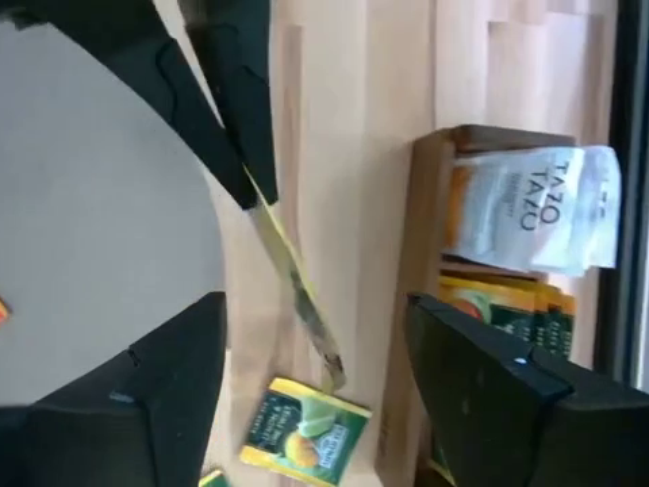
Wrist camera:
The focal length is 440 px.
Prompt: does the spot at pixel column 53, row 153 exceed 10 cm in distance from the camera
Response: Yes

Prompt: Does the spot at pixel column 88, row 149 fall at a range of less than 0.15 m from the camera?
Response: No

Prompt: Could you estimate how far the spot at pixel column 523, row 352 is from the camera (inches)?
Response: That's 3.0 in.

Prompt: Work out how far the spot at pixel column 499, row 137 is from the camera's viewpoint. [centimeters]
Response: Depth: 27.7 cm.

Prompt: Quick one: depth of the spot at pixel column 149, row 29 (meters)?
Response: Around 0.099 m.

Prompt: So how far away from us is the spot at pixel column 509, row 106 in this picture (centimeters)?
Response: Approximately 34.1 cm.

